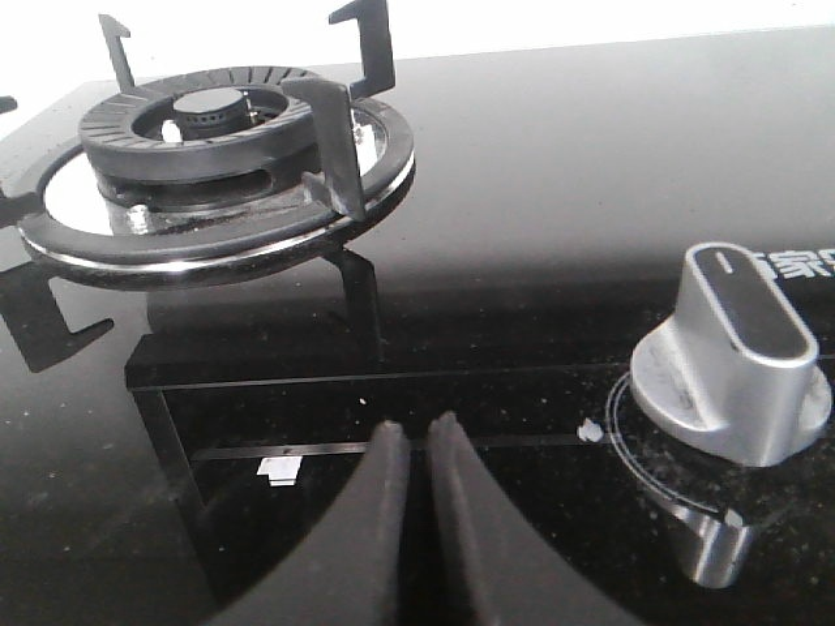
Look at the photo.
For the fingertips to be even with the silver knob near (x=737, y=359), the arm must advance 0.021m.
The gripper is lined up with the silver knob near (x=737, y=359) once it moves 0.066m right and 0.011m up.
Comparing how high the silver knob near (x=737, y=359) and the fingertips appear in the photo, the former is higher.
